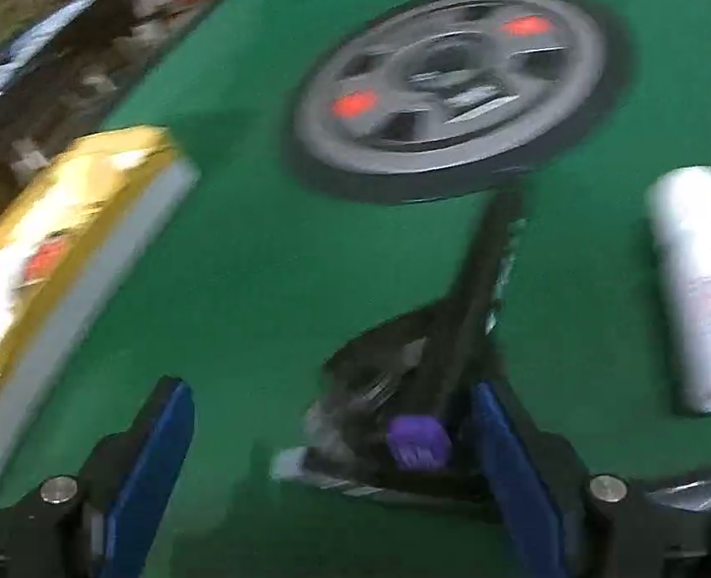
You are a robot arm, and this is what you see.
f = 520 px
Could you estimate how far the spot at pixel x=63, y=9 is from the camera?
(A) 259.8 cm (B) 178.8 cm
B
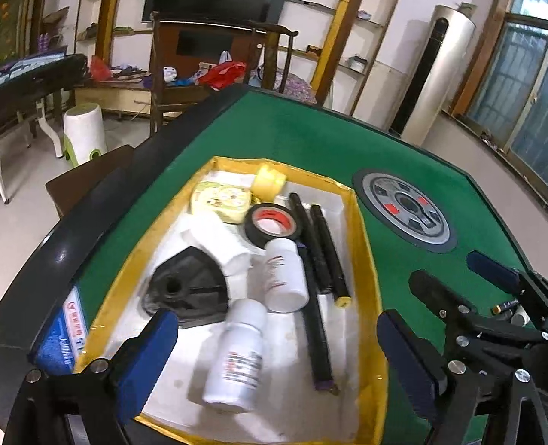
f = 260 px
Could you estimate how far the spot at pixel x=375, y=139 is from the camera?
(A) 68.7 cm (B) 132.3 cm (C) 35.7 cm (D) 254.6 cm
A
